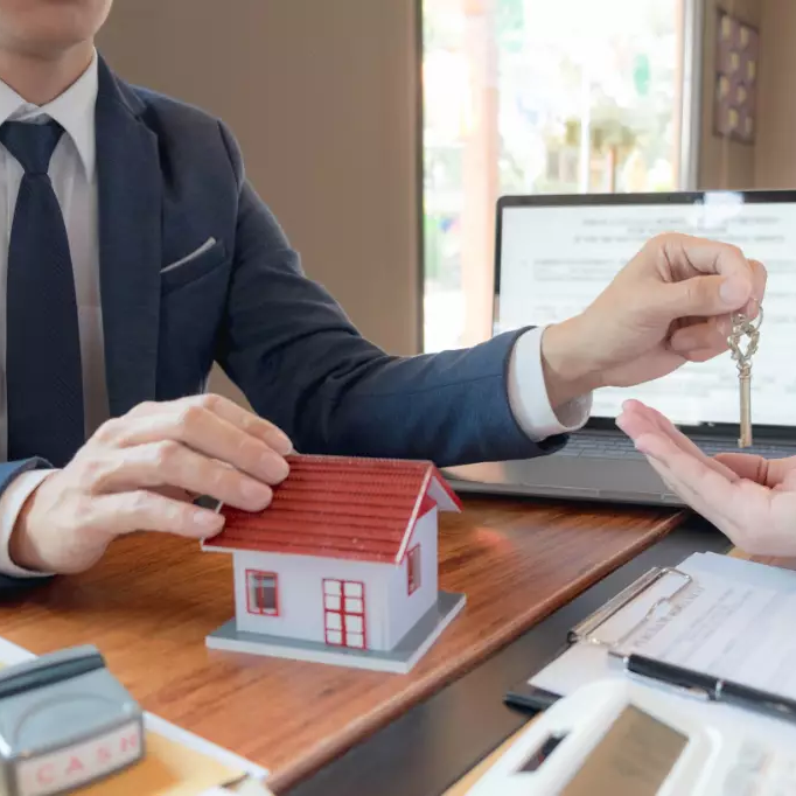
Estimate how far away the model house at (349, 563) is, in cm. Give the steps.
Edges: (202, 547), (439, 547)
Physical size ≈ 14.6 cm
Apparent size = 439 − 202 = 237 px
Focal length ≈ 880 px
Distance = focal length × physical size / apparent size = 880 × 14.6 / 237 = 54.2 cm
